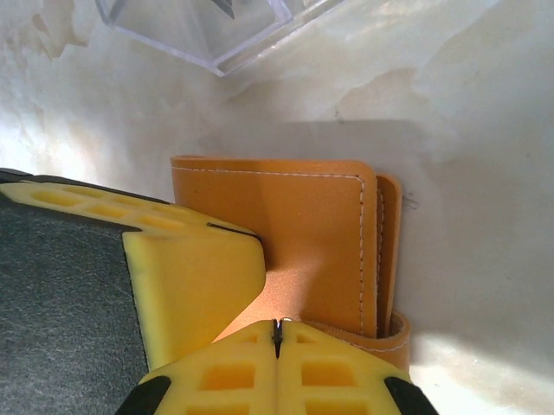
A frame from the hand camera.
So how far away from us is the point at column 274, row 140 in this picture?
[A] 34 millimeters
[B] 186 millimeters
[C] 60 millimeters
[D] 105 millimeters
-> [D] 105 millimeters
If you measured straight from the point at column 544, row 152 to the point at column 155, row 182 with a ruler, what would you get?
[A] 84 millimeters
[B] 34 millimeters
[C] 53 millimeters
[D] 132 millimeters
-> [D] 132 millimeters
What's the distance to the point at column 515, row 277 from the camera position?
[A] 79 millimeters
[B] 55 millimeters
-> [A] 79 millimeters
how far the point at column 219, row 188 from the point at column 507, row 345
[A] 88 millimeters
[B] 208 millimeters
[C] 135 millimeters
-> [A] 88 millimeters
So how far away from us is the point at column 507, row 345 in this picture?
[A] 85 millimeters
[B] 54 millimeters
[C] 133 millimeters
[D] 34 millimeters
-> [A] 85 millimeters
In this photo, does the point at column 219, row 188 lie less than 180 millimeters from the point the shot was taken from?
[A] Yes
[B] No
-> [A] Yes
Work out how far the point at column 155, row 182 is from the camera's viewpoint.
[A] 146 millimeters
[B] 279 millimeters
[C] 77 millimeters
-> [A] 146 millimeters
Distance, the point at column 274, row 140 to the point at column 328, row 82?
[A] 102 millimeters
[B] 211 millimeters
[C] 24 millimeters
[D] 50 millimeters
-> [C] 24 millimeters
